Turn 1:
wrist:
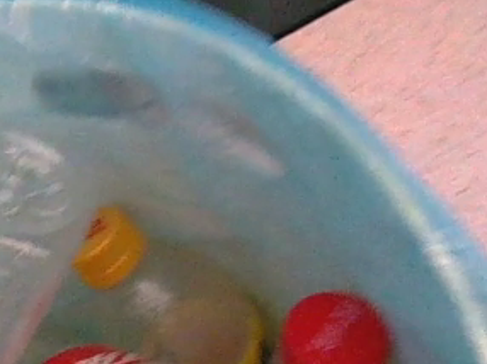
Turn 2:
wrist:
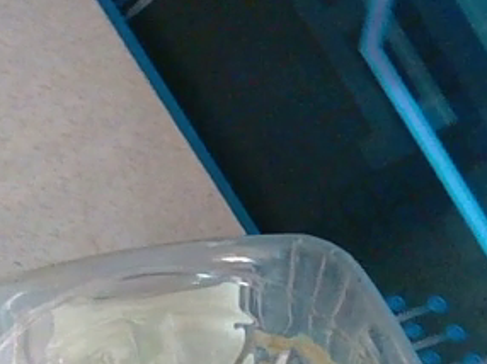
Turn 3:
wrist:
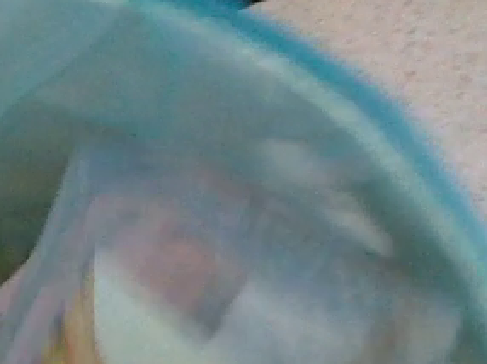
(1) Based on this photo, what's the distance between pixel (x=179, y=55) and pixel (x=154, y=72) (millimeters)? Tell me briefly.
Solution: Measured in 3D, the distance from pixel (x=179, y=55) to pixel (x=154, y=72) is 11 mm.
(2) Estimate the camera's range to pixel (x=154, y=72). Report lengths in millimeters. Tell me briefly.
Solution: Looking through the camera, pixel (x=154, y=72) is about 164 mm away.
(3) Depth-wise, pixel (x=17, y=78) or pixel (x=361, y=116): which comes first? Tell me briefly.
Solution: Comparing pixel (x=17, y=78) with pixel (x=361, y=116), the nearer to the camera is pixel (x=361, y=116).
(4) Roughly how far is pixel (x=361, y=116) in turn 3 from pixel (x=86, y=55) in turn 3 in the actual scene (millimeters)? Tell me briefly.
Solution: Pixel (x=86, y=55) in turn 3 lies at a distance from pixel (x=361, y=116) in turn 3 of about 74 mm.
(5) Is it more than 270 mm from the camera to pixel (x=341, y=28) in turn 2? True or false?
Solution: true
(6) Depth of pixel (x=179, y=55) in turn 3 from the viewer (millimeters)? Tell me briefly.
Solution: The range from the camera to pixel (x=179, y=55) in turn 3 is 156 mm.
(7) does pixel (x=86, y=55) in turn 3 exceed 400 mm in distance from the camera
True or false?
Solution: false
